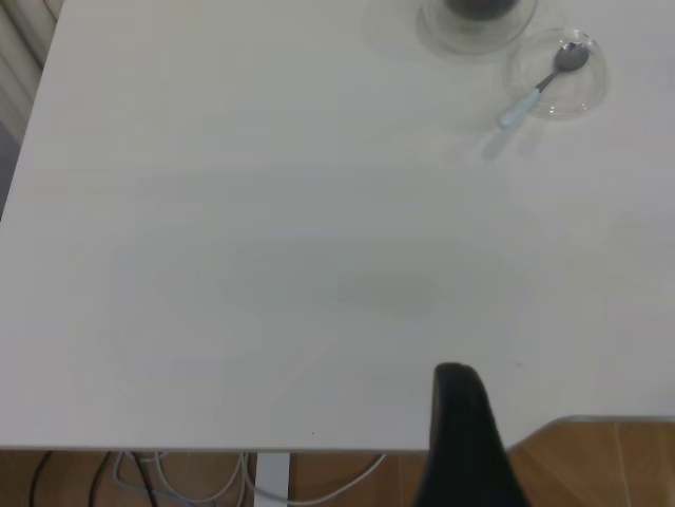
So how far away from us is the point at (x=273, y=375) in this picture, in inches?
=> 19.3
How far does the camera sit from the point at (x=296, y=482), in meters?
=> 1.558
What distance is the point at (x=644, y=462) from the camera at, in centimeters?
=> 149.5
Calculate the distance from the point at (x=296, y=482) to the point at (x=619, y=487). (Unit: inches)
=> 29.2
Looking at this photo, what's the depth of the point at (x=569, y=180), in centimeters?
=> 53.9
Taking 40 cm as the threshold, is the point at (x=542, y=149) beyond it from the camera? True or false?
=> true
